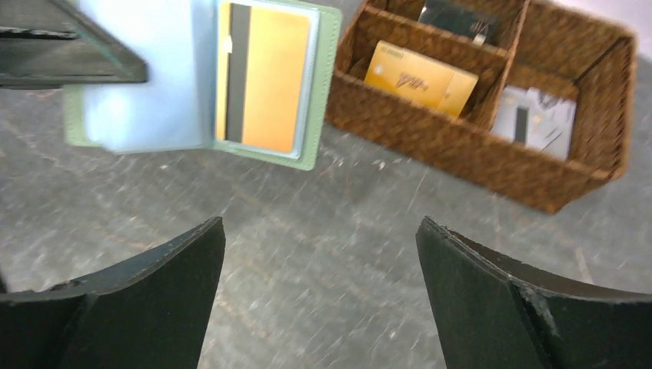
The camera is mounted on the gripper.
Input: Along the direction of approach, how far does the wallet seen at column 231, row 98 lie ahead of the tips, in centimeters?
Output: Estimated 10 cm.
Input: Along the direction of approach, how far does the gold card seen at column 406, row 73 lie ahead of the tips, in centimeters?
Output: Estimated 24 cm.
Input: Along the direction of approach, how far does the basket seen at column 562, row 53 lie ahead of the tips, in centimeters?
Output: Estimated 27 cm.
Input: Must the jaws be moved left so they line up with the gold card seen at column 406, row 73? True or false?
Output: False.
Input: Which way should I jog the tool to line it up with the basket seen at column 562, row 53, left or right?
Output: right
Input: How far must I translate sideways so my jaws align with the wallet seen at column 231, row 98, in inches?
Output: Probably 2 in to the left.
